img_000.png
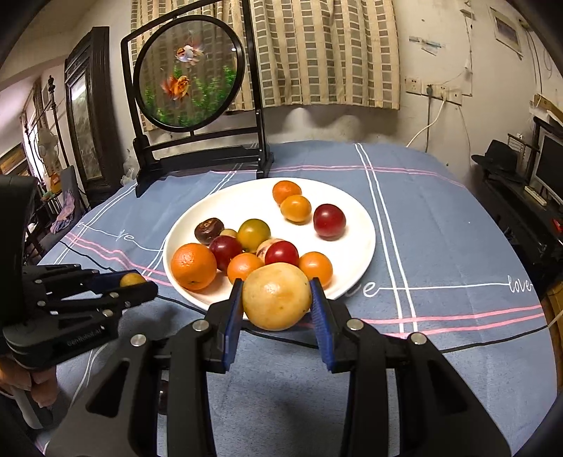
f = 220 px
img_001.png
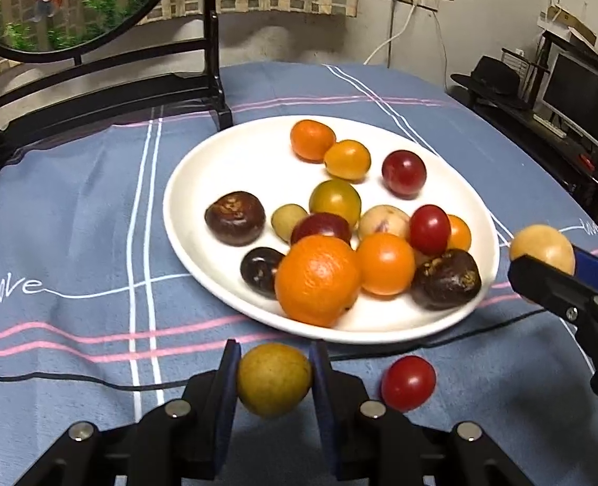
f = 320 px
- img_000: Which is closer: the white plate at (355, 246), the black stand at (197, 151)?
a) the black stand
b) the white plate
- b
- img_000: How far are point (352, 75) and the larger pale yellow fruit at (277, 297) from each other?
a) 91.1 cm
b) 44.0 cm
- a
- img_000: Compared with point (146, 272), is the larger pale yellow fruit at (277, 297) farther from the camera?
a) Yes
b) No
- b
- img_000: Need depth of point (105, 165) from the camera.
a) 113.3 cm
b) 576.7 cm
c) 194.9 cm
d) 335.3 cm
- a
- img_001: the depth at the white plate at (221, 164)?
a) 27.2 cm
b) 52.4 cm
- a
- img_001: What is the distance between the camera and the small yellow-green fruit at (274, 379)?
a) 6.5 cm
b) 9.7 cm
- b
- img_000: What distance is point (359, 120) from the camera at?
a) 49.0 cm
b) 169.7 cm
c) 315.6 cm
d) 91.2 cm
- d
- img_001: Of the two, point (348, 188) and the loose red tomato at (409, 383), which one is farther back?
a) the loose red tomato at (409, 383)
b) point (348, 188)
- b
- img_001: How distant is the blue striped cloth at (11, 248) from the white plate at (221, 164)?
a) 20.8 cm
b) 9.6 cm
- a
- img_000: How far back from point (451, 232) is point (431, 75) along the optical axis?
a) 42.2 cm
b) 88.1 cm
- a
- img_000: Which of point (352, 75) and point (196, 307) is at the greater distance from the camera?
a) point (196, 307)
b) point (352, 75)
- b
